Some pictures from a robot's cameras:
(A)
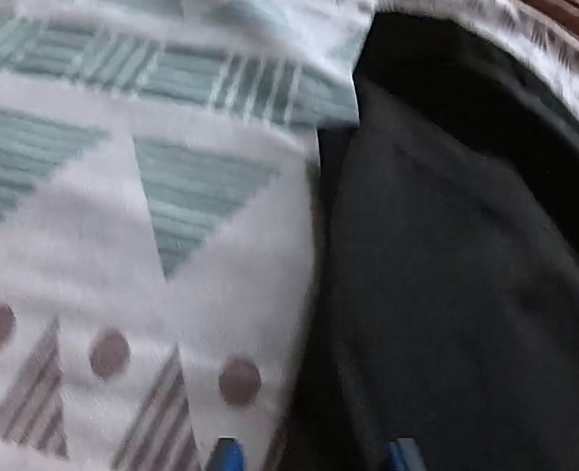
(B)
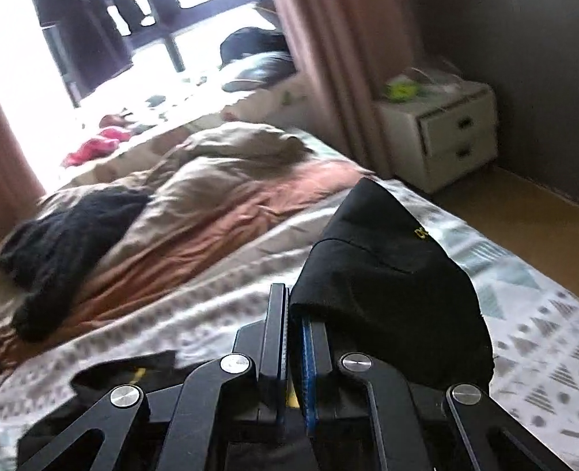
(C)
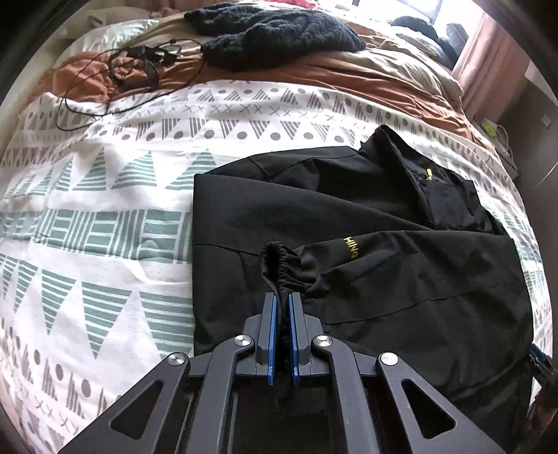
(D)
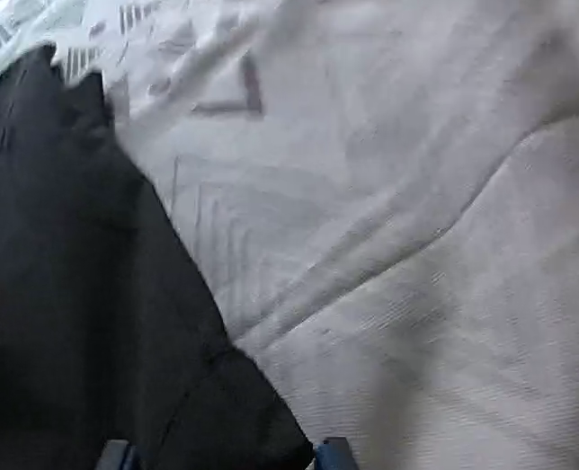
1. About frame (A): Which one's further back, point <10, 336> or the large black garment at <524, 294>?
the large black garment at <524, 294>
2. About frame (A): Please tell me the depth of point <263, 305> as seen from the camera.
approx. 0.165 m
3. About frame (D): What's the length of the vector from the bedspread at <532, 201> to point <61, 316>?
approx. 0.155 m
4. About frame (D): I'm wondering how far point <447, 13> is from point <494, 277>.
approx. 0.114 m
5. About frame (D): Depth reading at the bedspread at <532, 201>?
approx. 0.155 m
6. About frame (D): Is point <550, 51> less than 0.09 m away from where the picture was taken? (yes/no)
no
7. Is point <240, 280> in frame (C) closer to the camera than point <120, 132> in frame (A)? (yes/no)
yes
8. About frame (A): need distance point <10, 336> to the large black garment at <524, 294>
approx. 0.193 m
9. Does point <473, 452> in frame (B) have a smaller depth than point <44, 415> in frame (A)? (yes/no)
yes
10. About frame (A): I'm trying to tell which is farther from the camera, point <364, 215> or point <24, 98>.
point <24, 98>
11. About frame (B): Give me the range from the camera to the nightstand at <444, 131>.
approx. 1.208 m
